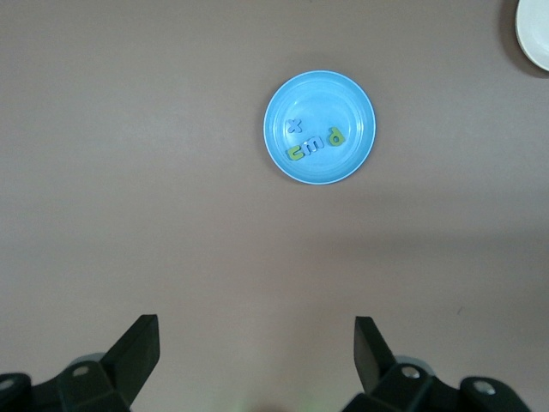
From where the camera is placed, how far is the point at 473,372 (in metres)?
0.69

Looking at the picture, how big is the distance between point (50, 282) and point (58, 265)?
0.141 feet

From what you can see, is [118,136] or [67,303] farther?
[67,303]

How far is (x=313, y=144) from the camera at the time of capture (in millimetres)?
618

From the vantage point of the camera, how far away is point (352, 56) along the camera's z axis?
23.54 inches

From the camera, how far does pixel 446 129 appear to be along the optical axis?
2.015ft

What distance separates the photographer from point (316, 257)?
65.7cm

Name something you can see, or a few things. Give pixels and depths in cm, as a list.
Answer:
- blue plate (343,95): 59.9 cm

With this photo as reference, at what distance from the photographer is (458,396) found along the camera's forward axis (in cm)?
9.8

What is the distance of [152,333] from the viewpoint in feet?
0.47

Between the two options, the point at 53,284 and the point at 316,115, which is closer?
the point at 316,115

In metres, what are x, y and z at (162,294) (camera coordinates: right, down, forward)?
(-0.234, 0.173, 0.675)

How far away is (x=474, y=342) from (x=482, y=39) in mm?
585

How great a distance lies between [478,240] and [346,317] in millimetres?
298

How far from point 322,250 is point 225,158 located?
0.847 ft

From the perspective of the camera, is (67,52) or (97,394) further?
(67,52)

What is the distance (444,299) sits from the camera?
665 millimetres

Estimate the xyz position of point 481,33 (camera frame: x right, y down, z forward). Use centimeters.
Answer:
(36.5, -31.4, 58.8)
